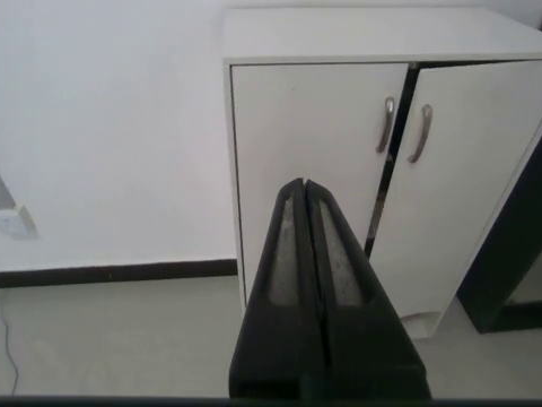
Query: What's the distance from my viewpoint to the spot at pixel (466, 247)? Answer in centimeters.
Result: 72.7 centimeters
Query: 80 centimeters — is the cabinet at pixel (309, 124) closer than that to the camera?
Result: yes
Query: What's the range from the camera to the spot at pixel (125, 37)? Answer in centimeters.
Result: 68.2 centimeters
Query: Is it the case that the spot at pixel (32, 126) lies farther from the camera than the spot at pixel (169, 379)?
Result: no
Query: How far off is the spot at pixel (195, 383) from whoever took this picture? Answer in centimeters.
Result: 88.3 centimeters
